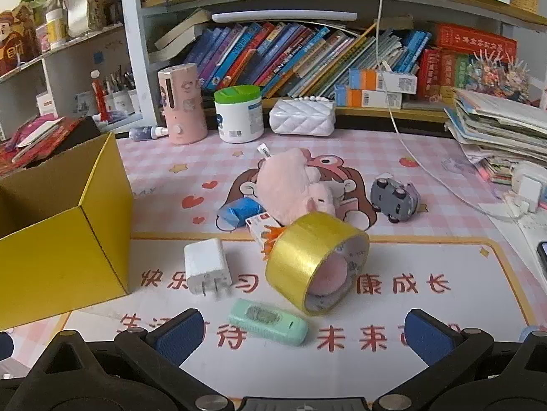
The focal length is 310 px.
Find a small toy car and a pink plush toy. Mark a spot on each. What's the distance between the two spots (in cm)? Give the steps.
Small toy car: at (396, 200), depth ≈ 36.5 cm
Pink plush toy: at (289, 190), depth ≈ 34.3 cm
Gap across the image ≈ 12.8 cm
Depth gap = 36.5 − 34.3 = 2.2 cm
Total distance = √(gap across the image² + depth gap²) = √(12.8² + 2.2²) = 13.0 cm
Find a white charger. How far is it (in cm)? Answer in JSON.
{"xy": [205, 262], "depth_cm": 30.0}
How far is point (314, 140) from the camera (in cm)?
58.3
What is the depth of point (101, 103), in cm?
61.5
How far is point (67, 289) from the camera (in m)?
0.259
